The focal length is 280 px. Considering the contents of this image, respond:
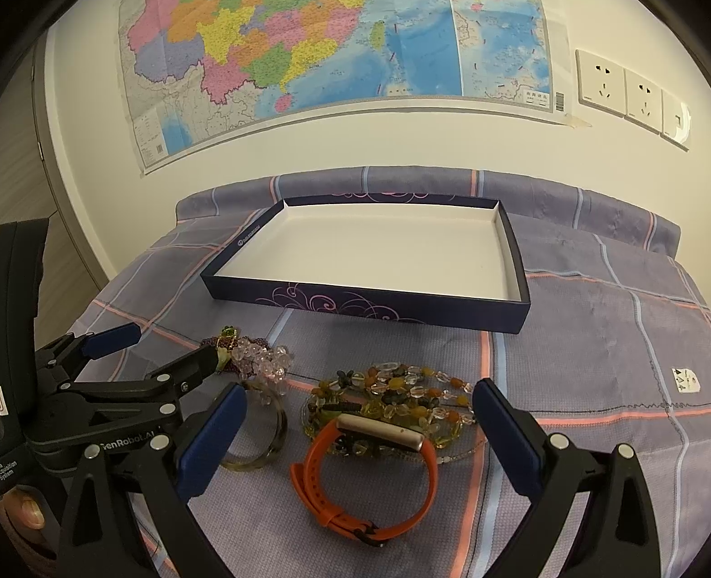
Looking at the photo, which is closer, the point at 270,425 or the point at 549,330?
the point at 270,425

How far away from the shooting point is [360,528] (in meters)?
0.092

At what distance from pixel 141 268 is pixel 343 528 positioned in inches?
18.63

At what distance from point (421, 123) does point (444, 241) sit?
19.9 centimetres

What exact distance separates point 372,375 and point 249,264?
216 mm

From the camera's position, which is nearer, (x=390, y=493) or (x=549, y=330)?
(x=390, y=493)

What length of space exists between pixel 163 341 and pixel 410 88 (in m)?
0.439

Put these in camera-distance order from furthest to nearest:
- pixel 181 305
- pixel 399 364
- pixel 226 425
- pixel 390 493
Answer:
pixel 181 305, pixel 399 364, pixel 390 493, pixel 226 425

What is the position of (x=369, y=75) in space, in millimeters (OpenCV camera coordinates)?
(19, -311, 314)

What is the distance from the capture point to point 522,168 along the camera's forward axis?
327mm

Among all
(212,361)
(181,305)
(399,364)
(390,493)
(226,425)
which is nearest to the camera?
(226,425)

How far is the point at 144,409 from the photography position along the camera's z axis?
8.2 cm

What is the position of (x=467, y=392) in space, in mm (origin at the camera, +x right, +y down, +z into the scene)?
(70, 64, 153)

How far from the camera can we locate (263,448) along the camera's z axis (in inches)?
5.60

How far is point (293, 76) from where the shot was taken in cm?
33.9

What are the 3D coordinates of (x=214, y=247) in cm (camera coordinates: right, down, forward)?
(-20.4, -6.2, 36.2)

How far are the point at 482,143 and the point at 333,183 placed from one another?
0.786 ft

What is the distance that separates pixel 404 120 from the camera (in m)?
0.347

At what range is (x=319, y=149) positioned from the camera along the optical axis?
417 mm

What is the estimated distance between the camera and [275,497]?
0.385 feet

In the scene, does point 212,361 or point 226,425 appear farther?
point 212,361

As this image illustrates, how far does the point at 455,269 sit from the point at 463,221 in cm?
10.1

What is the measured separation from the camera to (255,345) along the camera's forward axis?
7.94 inches
